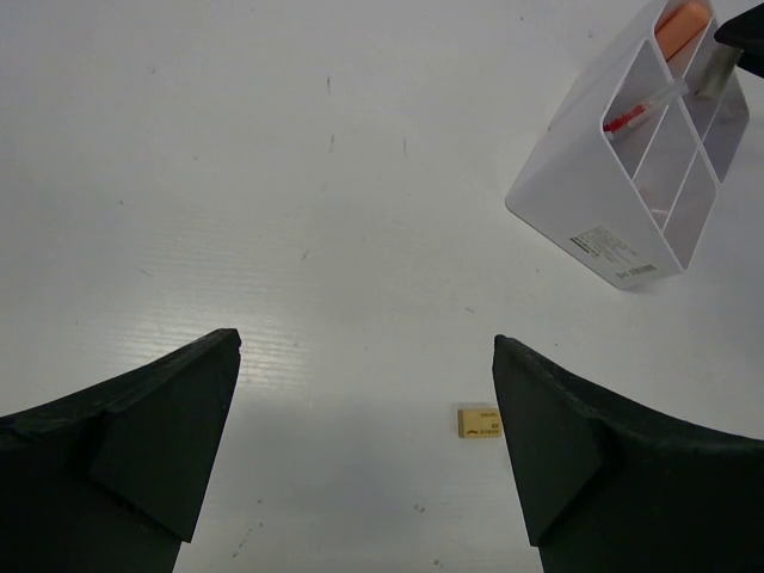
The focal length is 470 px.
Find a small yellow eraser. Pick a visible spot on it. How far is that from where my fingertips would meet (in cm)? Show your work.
Where the fingertips would meet: at (362, 343), depth ≈ 14.9 cm
Small yellow eraser: at (479, 421), depth ≈ 36.3 cm
Ahead = object depth - fingertip depth = 36.3 - 14.9 = 21.4 cm
Right of the fingertips ≈ 8.2 cm
Down from the fingertips ≈ 8.5 cm
Straight-line distance = √(ahead² + right² + down²) = √(21.4² + 8.2² + 8.5²) = 24.4 cm
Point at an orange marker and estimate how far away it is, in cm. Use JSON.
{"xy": [681, 24], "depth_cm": 37.8}
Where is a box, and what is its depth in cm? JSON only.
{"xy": [597, 227], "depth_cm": 37.6}
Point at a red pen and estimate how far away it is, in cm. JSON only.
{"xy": [633, 116], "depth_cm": 35.5}
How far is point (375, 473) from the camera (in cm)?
34.8
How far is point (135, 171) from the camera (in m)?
0.351
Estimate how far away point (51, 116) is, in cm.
34.5
